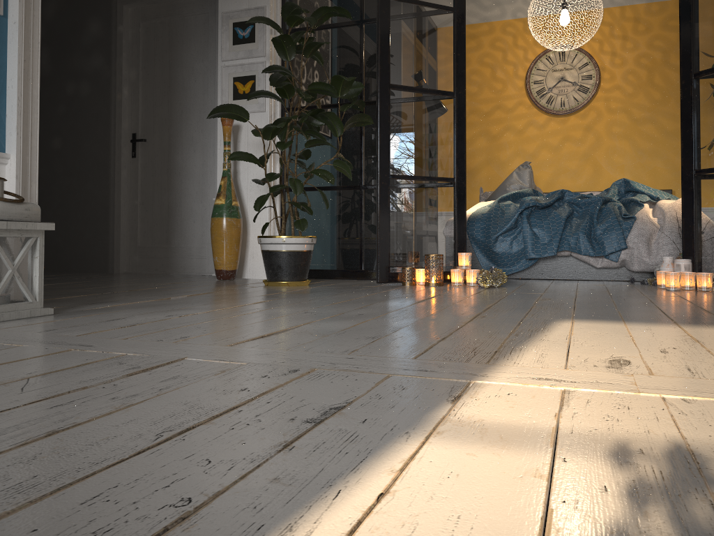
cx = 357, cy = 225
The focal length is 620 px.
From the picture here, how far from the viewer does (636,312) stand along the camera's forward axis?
2281mm

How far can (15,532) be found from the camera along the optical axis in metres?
0.54

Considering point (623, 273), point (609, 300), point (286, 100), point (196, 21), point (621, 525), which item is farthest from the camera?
point (196, 21)

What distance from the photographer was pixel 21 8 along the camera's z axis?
7.88ft

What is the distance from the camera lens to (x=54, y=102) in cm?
535

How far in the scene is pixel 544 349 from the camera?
58.3 inches

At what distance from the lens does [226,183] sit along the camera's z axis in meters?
4.17

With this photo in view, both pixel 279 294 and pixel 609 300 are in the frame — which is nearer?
pixel 609 300

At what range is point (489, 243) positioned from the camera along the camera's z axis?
4.29 metres

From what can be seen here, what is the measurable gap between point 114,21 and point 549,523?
5.47 m

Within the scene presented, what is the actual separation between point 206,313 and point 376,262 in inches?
64.8

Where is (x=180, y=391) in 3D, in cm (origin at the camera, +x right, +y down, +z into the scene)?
(-30, 28, 105)

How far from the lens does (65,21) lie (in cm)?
533

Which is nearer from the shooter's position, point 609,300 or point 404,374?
point 404,374

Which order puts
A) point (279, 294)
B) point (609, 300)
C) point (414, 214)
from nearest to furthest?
point (609, 300) < point (279, 294) < point (414, 214)

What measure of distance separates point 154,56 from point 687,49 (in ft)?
13.0

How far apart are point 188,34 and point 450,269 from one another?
9.56 ft

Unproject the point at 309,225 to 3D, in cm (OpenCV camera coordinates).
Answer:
(-34, 0, 438)

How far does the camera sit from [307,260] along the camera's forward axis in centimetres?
367

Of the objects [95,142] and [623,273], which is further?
[95,142]

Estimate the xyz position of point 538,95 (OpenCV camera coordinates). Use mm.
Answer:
(1881, -1343, 6388)

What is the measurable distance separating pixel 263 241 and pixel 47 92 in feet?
10.0

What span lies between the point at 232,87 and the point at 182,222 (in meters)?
1.24
